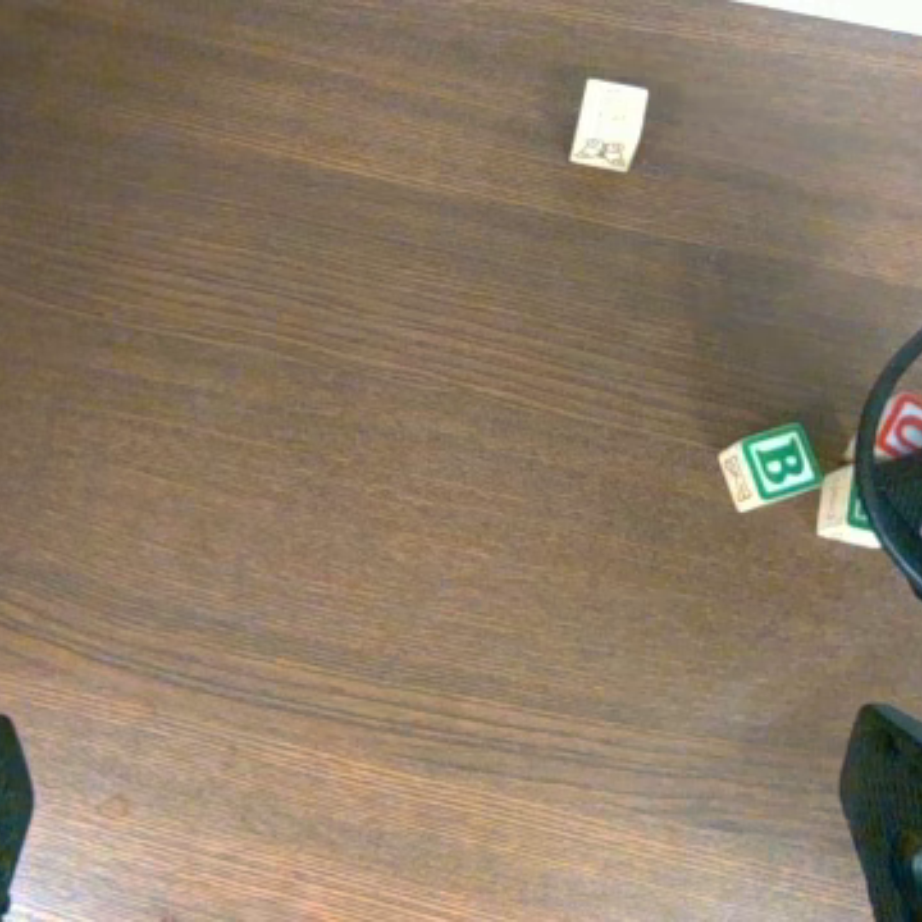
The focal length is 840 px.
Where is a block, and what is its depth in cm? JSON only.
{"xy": [767, 464], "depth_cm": 36.9}
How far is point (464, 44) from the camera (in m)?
0.45
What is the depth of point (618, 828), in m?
0.36
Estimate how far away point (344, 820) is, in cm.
36.7
